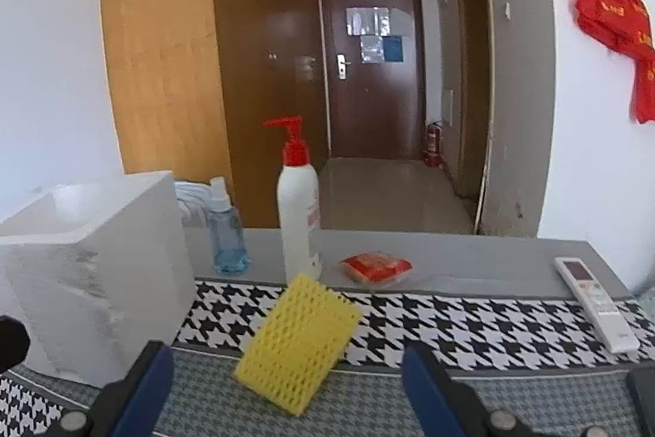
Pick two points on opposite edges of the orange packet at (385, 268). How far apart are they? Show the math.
Actual size ≈ 8.6 cm
Edge pixels: (342, 268), (412, 268)
Size in pixels = 412 - 342 = 70 px
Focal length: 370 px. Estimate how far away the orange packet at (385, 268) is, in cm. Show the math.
Distance from the camera = focal length · actual size / size in pixels = 370 · 8.6 / 70 = 45.5 cm
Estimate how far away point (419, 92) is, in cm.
333.8
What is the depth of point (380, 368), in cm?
31.6
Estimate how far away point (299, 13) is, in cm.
242.9
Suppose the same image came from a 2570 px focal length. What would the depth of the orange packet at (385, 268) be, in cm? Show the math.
Distance from the camera = focal length · actual size / size in pixels = 2570 · 8.6 / 70 = 315.7 cm
